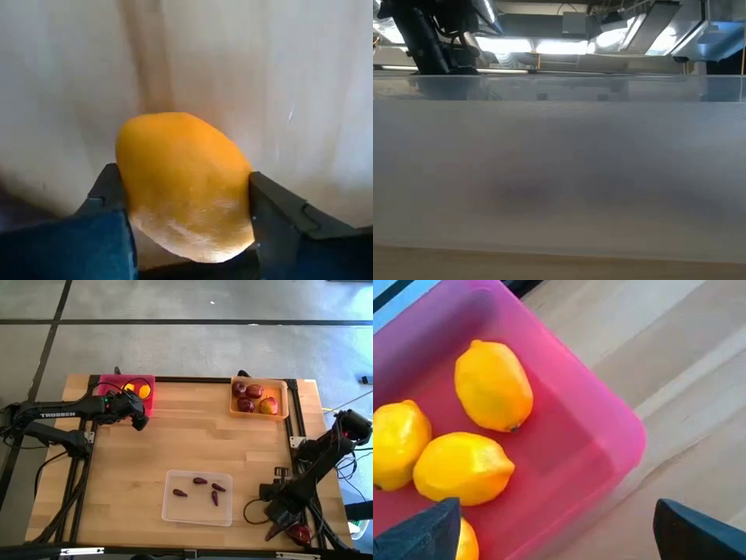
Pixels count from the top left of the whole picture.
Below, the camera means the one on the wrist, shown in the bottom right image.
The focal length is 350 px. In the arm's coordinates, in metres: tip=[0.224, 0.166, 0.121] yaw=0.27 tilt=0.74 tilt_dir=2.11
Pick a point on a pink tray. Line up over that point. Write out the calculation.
Pink tray: at (601, 422)
Spot straight below the gripper: (580, 554)
Gap right in the picture ≈ 0.021 m
Gap up in the picture ≈ 0.093 m
Picture right, in the arm's axes = (cos(yaw), sin(yaw)) = (cos(0.27), sin(0.27)) = (0.964, 0.267)
Picture up, in the arm's axes = (-sin(yaw), cos(yaw)) = (-0.267, 0.964)
Move = gap right × picture right + gap up × picture up = 0.021 × (0.964, 0.267) + 0.093 × (-0.267, 0.964) = (-0.005, 0.095) m
Target = tip + move = (0.224, 0.166) + (-0.005, 0.095) = (0.219, 0.261) m
Length of the move = √((-0.005)² + 0.095²) = 0.095 m
Lined up to begin with (within 0.02 m)? 0.095 ≥ 0.02, so no
